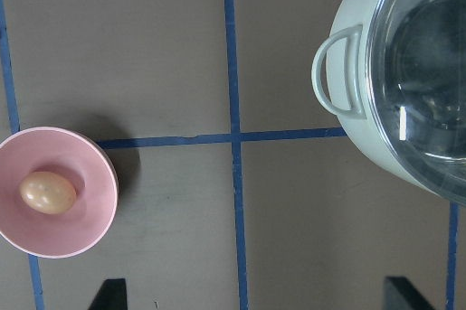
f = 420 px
Q: Going 36 centimetres along the direction the fingers point: short of the bowl at pixel (90,223) still? Reply YES or NO.
A: NO
Q: What is the lateral distance, with direction, from the gripper tips to the bowl at pixel (90,223) (centimetres)? Write numbers in words.
A: fifteen centimetres left
